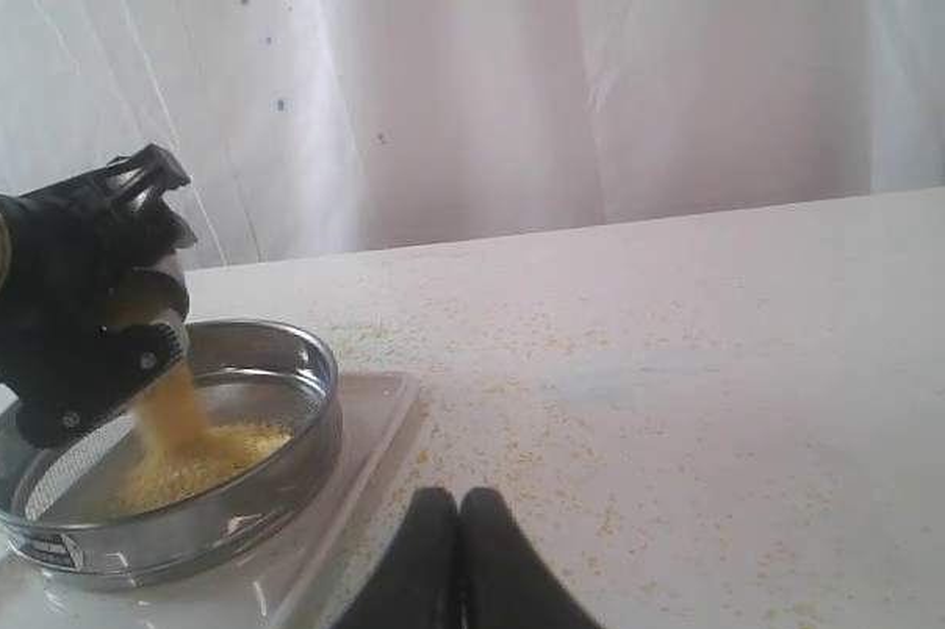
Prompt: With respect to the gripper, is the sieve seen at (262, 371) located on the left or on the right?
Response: left

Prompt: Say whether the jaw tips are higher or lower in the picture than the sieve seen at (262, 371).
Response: lower

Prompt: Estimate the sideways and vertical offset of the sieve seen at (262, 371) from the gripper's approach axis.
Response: 4.9 inches left and 5.3 inches down

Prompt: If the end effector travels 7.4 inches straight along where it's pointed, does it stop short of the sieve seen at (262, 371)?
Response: yes

